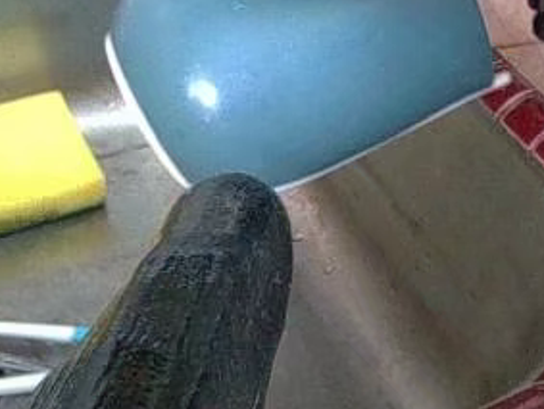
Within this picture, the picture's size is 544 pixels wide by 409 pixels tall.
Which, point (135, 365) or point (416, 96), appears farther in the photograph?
point (416, 96)

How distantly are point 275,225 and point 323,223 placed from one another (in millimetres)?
296

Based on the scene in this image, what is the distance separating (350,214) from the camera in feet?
1.247

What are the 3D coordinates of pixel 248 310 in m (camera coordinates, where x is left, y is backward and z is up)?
(0.002, -0.086, -0.011)

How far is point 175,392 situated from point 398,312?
0.963ft

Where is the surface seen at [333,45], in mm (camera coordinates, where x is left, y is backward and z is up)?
(-15, -191, 40)

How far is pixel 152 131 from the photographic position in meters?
0.213

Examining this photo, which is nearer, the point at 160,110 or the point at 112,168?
the point at 160,110

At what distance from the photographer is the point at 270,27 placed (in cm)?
19.4

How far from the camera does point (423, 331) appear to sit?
0.339 metres

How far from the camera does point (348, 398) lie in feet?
1.144

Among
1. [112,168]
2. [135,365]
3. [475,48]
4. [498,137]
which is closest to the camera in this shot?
[135,365]

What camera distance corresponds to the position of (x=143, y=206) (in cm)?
42.5

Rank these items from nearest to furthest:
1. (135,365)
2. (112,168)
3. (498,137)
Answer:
1. (135,365)
2. (498,137)
3. (112,168)

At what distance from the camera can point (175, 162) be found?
0.712ft

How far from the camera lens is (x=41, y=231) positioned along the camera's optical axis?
408 mm

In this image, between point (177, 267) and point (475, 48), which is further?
point (475, 48)

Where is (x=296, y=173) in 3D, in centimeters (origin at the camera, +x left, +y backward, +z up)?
(-0.7, -21.3, 0.9)

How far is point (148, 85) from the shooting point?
0.206 metres

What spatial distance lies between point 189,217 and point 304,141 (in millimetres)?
113

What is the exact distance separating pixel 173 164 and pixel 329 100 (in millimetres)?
49

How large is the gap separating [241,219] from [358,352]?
0.911ft

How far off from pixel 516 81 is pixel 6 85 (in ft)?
0.886
